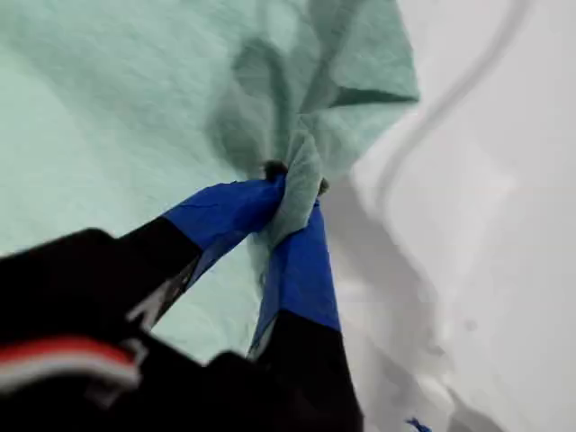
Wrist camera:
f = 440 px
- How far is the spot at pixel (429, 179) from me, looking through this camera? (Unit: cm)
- 20.3 cm
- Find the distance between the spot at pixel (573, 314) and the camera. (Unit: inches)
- 8.0 in
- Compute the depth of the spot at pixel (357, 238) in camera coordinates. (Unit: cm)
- 22.4 cm
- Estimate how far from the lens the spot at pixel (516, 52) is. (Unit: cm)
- 17.4 cm
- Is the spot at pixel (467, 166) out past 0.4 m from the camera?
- Nope
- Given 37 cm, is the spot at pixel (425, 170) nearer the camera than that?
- Yep
